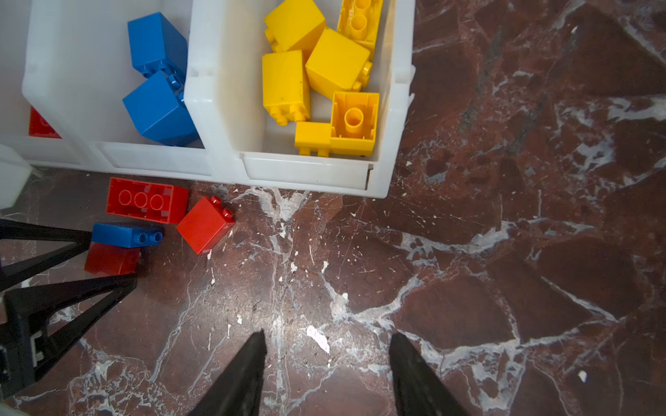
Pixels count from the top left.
Question: A graduated filter darkens the photo progressively toward its top edge. Which of the yellow brick at (338, 67) or the blue lego at (121, 234) gets darkened more?
A: the blue lego
B: the yellow brick
Answer: B

Question: In top-left-origin pixel coordinates, would checking whether the y of the red lego at (206, 223) is below the y of the yellow brick at (338, 67) numerically return true?
A: no
B: yes
Answer: A

Question: If the image were flipped so that left becomes right, which side of the blue lego at (121, 234) would the yellow brick at (338, 67) be on, left or right?
A: left
B: right
Answer: A

Question: If I'm looking into the lens and want the yellow brick at (338, 67) moved next to the red lego at (206, 223), do I move it to my right or left?
A: left
B: right
Answer: B

Question: Relative to the red lego at (206, 223), is steering to the left a move toward or away from it?
A: away from
B: toward
Answer: B

Question: Imagine wiping the image blank with a sideways stroke beginning at the left border. Does the blue lego at (121, 234) vanish ahead of the centre point?
A: no
B: yes
Answer: B

